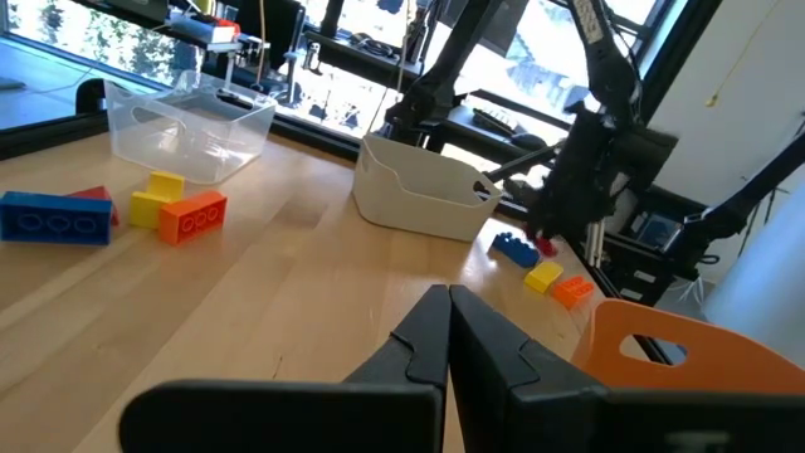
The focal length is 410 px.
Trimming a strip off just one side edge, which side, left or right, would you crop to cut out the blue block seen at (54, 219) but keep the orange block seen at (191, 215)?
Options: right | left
left

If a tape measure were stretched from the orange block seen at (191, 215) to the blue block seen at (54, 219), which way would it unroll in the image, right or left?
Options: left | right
left

